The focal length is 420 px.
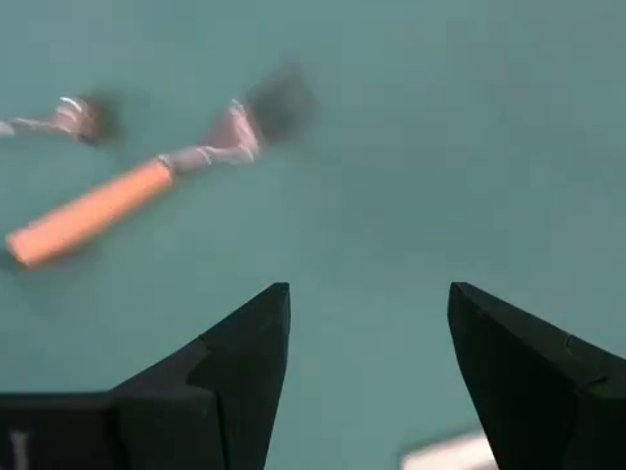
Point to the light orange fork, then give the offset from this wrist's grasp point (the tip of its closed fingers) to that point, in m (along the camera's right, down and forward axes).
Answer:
[120,196], offset (-0.130, -0.040, 0.147)

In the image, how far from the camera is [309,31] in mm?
217

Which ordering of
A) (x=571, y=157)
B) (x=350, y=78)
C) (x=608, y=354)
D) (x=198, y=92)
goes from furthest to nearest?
1. (x=198, y=92)
2. (x=350, y=78)
3. (x=571, y=157)
4. (x=608, y=354)

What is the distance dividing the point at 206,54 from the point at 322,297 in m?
0.148

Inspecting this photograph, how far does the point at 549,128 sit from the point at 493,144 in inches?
1.02

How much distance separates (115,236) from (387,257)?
168 millimetres

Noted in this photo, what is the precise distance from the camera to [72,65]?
0.257m

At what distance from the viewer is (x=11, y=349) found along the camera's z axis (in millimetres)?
305

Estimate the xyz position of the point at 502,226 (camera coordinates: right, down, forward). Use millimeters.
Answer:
(94, -4, 204)

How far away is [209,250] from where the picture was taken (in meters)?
0.253

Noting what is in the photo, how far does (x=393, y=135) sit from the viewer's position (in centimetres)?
21.3

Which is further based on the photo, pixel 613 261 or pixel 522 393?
pixel 613 261

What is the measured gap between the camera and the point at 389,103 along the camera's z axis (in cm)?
21.1

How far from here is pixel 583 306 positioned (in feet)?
0.648

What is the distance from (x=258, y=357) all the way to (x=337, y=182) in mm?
160

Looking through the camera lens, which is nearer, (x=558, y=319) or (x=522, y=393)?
(x=522, y=393)

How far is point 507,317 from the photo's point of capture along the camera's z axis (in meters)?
0.082

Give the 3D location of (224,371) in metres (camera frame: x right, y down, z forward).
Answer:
(-0.013, 0.020, 0.064)
